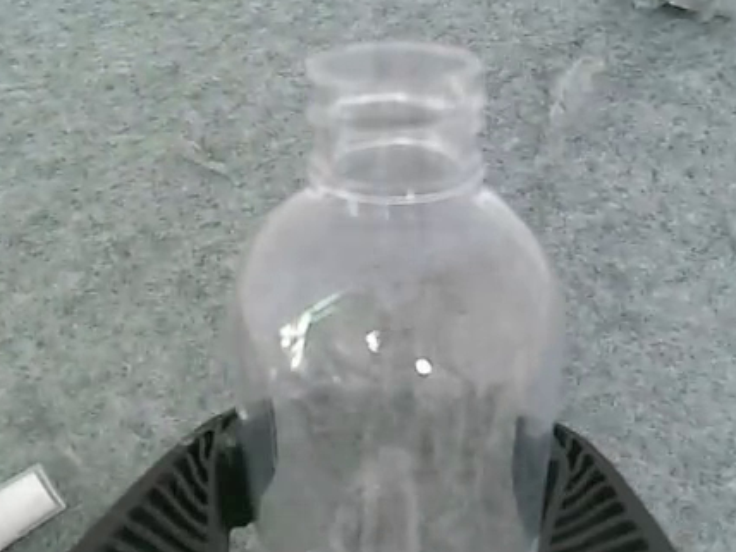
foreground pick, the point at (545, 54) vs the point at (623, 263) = the point at (623, 263)
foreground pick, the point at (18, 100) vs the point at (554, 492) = the point at (554, 492)
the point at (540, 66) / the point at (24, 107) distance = 0.248 m
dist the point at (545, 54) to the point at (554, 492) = 0.322 m
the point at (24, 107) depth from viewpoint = 0.376 m
